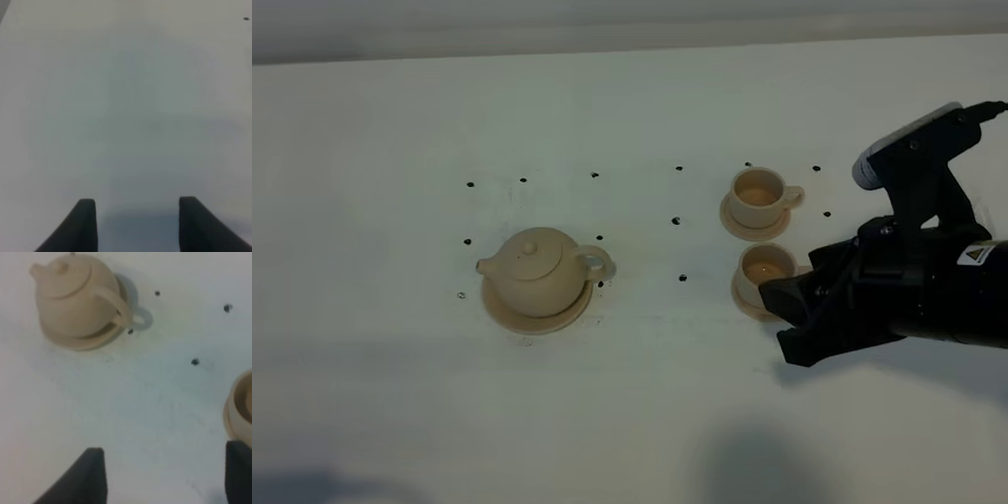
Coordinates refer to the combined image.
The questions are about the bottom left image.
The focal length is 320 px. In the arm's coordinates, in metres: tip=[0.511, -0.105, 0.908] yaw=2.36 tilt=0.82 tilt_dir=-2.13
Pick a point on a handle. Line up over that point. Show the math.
Handle: pixel (115, 304)
Spot straight below the gripper: (202, 492)
Gap right in the image ≈ -0.064 m
Gap up in the image ≈ 0.169 m
Image right, in the arm's axes = (cos(yaw), sin(yaw)) = (cos(2.36), sin(2.36)) = (-0.710, 0.704)
Image up, in the arm's axes = (-sin(yaw), cos(yaw)) = (-0.704, -0.710)
Move = gap right × image right + gap up × image up = -0.064 × (-0.710, 0.704) + 0.169 × (-0.704, -0.710) = (-0.074, -0.165) m
Target = tip + move = (0.511, -0.105) + (-0.074, -0.165) = (0.437, -0.270) m
Length of the move = √((-0.074)² + (-0.165)²) = 0.181 m
Already lined up (within 0.02 m)? 0.181 ≥ 0.02, so no
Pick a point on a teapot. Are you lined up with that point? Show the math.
Teapot: pixel (71, 296)
Spot straight below the gripper: (202, 492)
Gap right in the image ≈ -0.104 m
Gap up in the image ≈ 0.176 m
Image right, in the arm's axes = (cos(yaw), sin(yaw)) = (cos(2.36), sin(2.36)) = (-0.710, 0.704)
Image up, in the arm's axes = (-sin(yaw), cos(yaw)) = (-0.704, -0.710)
Move = gap right × image right + gap up × image up = -0.104 × (-0.710, 0.704) + 0.176 × (-0.704, -0.710) = (-0.050, -0.198) m
Target = tip + move = (0.511, -0.105) + (-0.050, -0.198) = (0.461, -0.303) m
Length of the move = √((-0.050)² + (-0.198)²) = 0.204 m
Lined up (within 0.02 m)? 0.204 ≥ 0.02, so no
